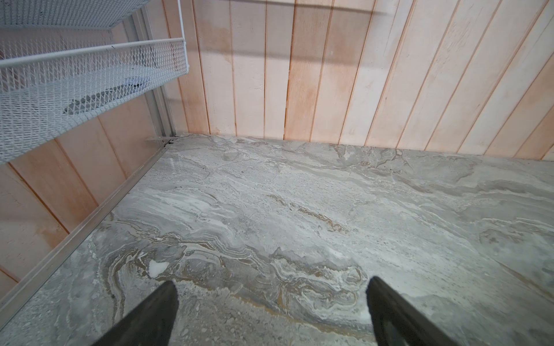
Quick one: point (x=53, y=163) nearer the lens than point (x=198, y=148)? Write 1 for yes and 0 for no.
1

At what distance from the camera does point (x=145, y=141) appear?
43.6 cm

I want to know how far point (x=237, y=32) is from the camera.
38.0 cm

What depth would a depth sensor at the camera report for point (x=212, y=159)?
37.8 cm

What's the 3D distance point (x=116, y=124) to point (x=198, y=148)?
14.6 cm

